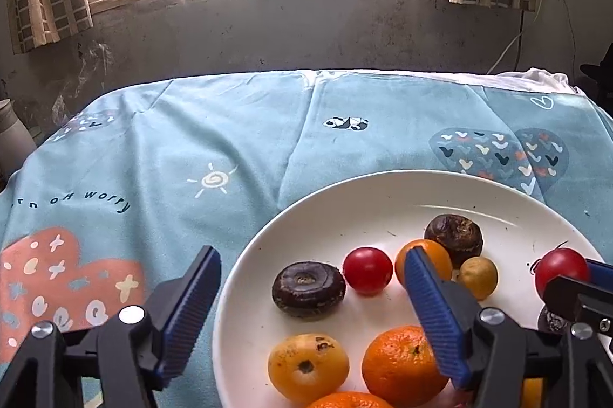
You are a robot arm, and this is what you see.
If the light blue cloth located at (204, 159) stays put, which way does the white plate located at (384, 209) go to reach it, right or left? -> left
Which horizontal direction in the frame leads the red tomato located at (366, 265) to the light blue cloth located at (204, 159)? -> left
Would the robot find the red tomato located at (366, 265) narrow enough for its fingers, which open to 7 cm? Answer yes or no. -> Yes.
